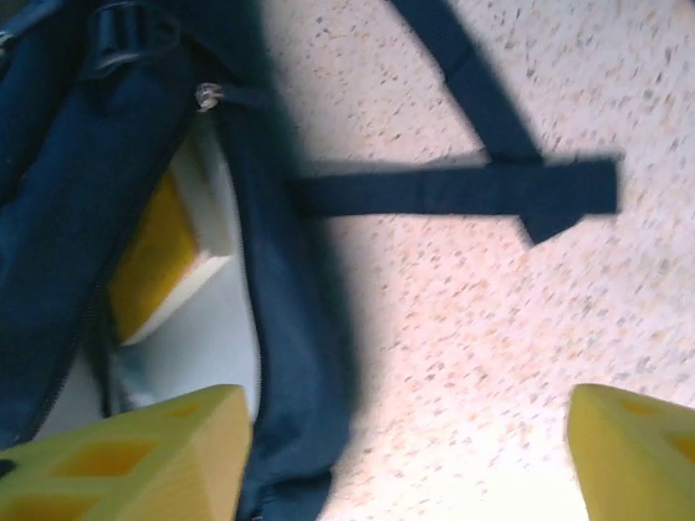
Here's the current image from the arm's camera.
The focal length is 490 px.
- the student bag at (61, 134) in-plane end effector correction: left: 15cm, up: 1cm
- forward gap from the fingertips along the approach axis to the loose strap at (459, 189): 16cm
- the student bag at (61, 134) depth from viewpoint: 21cm
